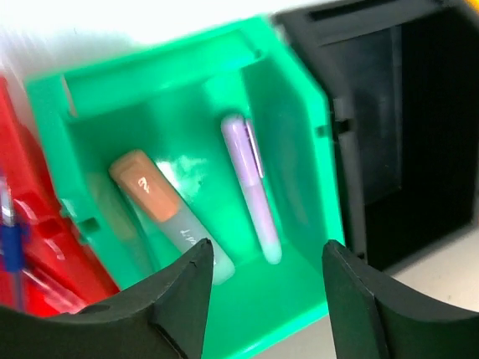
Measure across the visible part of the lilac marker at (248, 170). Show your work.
Real size ≈ 11.7 cm
Edges: (233, 114), (275, 263)
Size in the image = √((275 - 233)² + (263 - 114)²) = 155 px
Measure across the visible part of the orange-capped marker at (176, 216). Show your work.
Real size ≈ 2.3 cm
Edges: (160, 230), (187, 207)
Size in the image = √((187 - 160)² + (230 - 207)²) = 35 px
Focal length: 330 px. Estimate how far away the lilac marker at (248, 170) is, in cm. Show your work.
Depth = focal length · real size / size in the image = 330 · 11.7 / 155 = 24.9 cm
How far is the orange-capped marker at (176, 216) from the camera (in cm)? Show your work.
Depth = focal length · real size / size in the image = 330 · 2.3 / 35 = 21.7 cm
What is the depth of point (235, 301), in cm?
23.4
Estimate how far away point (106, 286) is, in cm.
15.0
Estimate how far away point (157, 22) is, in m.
0.18
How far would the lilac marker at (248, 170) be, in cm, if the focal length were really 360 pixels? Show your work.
Depth = focal length · real size / size in the image = 360 · 11.7 / 155 = 27.2 cm
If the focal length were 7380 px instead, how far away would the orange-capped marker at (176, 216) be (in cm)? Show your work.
Depth = focal length · real size / size in the image = 7380 · 2.3 / 35 = 485.0 cm
